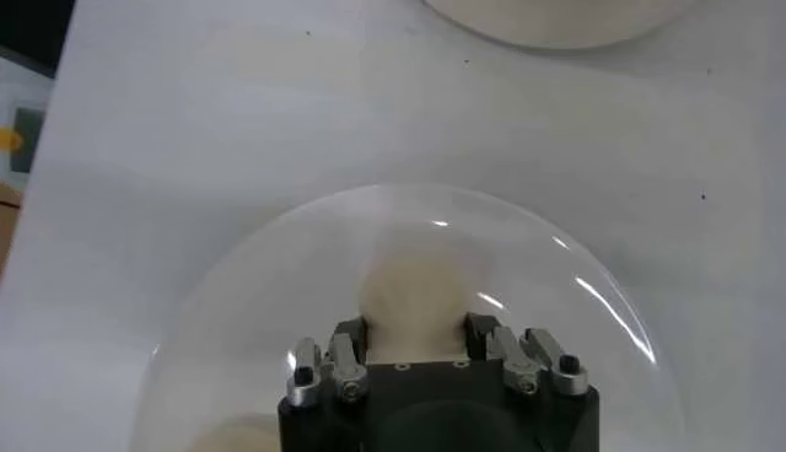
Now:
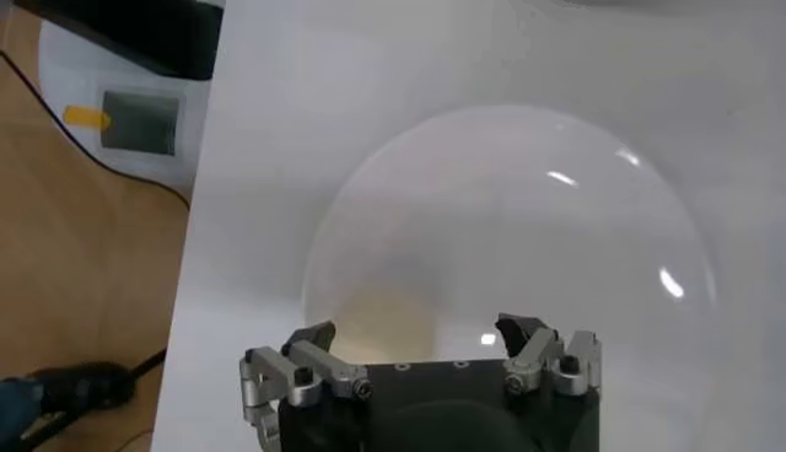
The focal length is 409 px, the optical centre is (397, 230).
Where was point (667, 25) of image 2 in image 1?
[636, 78]
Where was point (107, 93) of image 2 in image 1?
[20, 110]
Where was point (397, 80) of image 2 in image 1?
[292, 134]
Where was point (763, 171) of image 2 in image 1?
[752, 266]
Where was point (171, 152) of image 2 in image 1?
hidden
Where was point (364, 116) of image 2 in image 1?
[244, 179]
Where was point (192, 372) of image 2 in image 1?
out of view
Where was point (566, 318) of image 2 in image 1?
out of view
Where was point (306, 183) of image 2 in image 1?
[159, 268]
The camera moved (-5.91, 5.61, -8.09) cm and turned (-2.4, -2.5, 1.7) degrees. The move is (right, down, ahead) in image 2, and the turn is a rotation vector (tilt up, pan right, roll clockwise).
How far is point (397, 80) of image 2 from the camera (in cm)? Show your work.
Same point in image 1: (292, 134)
Lens distortion: small
With the camera's turn undone = (292, 134) rotated by (2.4, 2.5, -1.7) degrees = (307, 120)
Shift in x = 307 − 397 = -90 px
Pixels from centre = 307 − 397 = -90 px
Depth = (focal length × move right − pixels from centre × move ahead) ÷ shift = (409 × (-5.91) − (-90) × (-8.09)) ÷ (-90) = (-2417.19 − 728.1) ÷ (-90) = -3145.29 ÷ (-90) = 34.9 cm
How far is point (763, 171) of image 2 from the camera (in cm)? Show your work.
Same point in image 1: (752, 266)
Lens distortion: small
With the camera's turn undone = (752, 266) rotated by (2.4, 2.5, -1.7) degrees = (784, 239)
Shift in y = 239 − 171 = 68 px
Pixels from centre = 239 − 230 = 9 px
Depth = (focal length × move down − pixels from centre × move ahead) ÷ shift = (409 × 5.61 − 9 × (-8.09)) ÷ 68 = (2294.49 − (-72.81)) ÷ 68 = 2367.3 ÷ 68 = 34.8 cm
